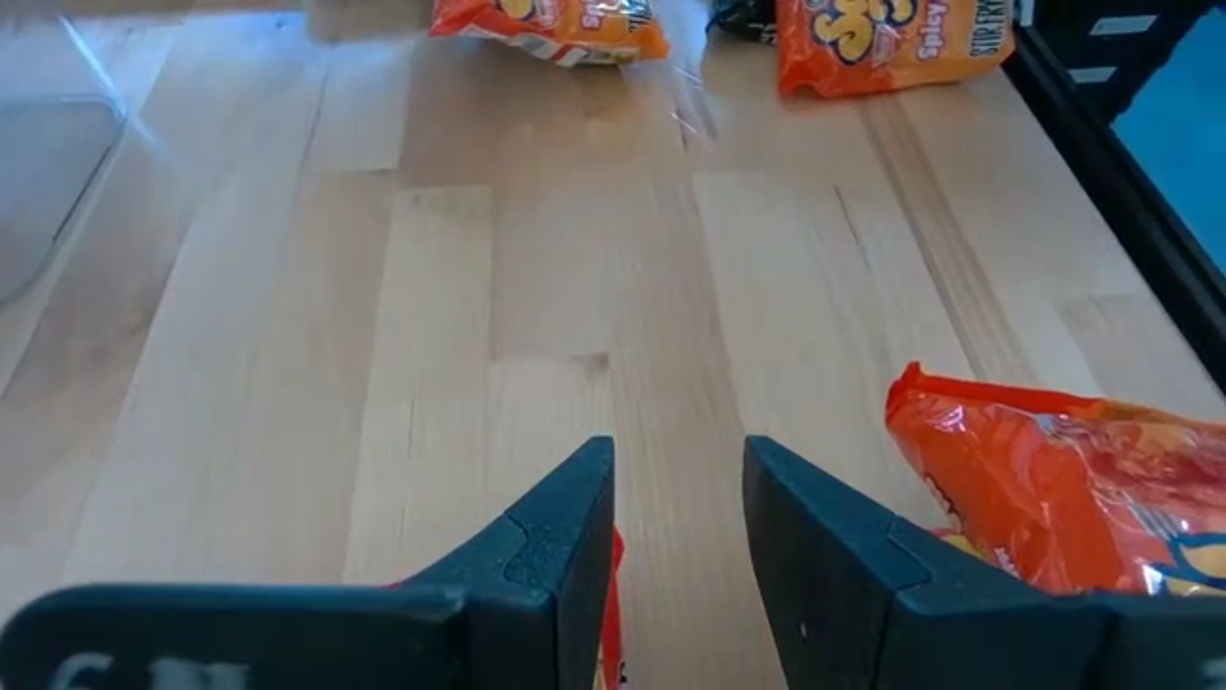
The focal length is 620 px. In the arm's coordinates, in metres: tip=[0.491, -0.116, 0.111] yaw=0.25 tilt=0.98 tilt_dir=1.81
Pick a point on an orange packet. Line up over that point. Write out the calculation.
Orange packet: at (862, 46)
Where the gripper would land: (648, 612)
Offset right in the picture ≈ 0.114 m
Offset up in the picture ≈ 0.261 m
Picture right, in the arm's axes = (cos(yaw), sin(yaw)) = (cos(0.25), sin(0.25)) = (0.969, 0.247)
Picture up, in the arm's axes = (-sin(yaw), cos(yaw)) = (-0.247, 0.969)
Move = offset right × picture right + offset up × picture up = 0.114 × (0.969, 0.247) + 0.261 × (-0.247, 0.969) = (0.046, 0.281) m
Target = tip + move = (0.491, -0.116) + (0.046, 0.281) = (0.537, 0.165) m
Length of the move = √(0.046² + 0.281²) = 0.285 m
Lined up to begin with (within 0.02 m)? 0.285 ≥ 0.02, so no
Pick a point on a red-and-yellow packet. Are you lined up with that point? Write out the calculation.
Red-and-yellow packet: at (1075, 480)
Where the gripper would land: (648, 612)
Offset right in the picture ≈ 0.090 m
Offset up in the picture ≈ 0.008 m
Picture right, in the arm's axes = (cos(yaw), sin(yaw)) = (cos(0.25), sin(0.25)) = (0.969, 0.247)
Picture up, in the arm's axes = (-sin(yaw), cos(yaw)) = (-0.247, 0.969)
Move = offset right × picture right + offset up × picture up = 0.090 × (0.969, 0.247) + 0.008 × (-0.247, 0.969) = (0.085, 0.030) m
Target = tip + move = (0.491, -0.116) + (0.085, 0.030) = (0.576, -0.086) m
Length of the move = √(0.085² + 0.030²) = 0.090 m
Lined up (within 0.02 m)? 0.090 ≥ 0.02, so no
